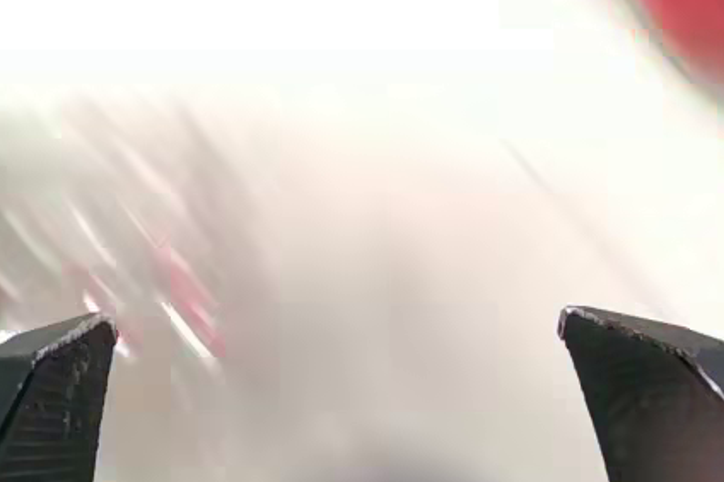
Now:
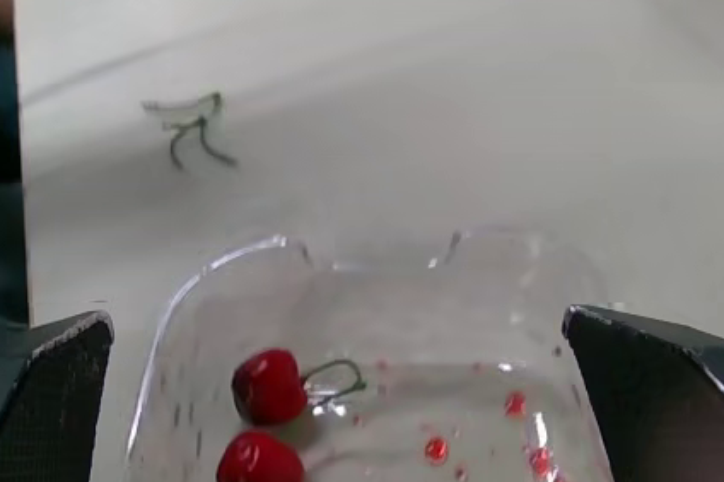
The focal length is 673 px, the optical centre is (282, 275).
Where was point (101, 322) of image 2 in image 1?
on the gripper
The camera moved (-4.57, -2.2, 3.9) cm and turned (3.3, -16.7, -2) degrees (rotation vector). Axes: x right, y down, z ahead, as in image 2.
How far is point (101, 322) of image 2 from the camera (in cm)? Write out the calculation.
Same point in image 1: it moves with the camera, so can't triangulate
Depth ≈ 9.8 cm
